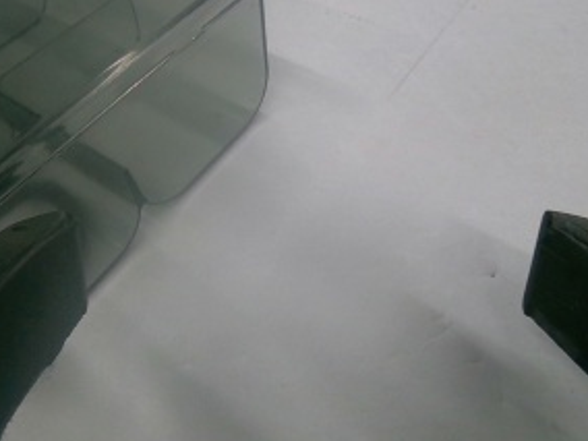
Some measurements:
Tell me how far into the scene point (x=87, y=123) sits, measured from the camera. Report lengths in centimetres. 9.4 centimeters
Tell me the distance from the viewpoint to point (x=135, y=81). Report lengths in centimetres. 9.9 centimeters
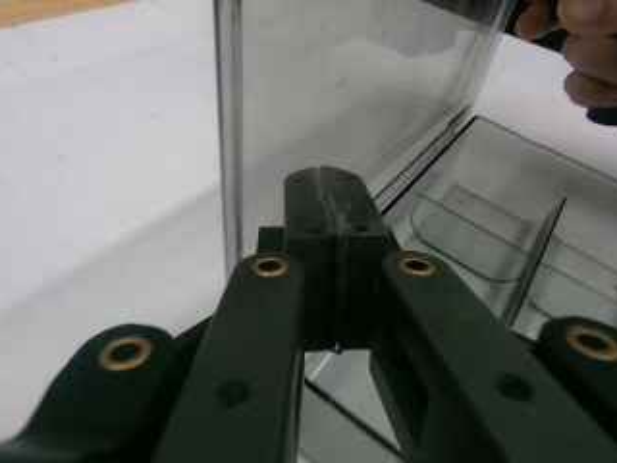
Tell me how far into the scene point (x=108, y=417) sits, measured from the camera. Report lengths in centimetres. 5.0 centimeters
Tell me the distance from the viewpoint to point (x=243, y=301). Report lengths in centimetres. 6.8 centimeters
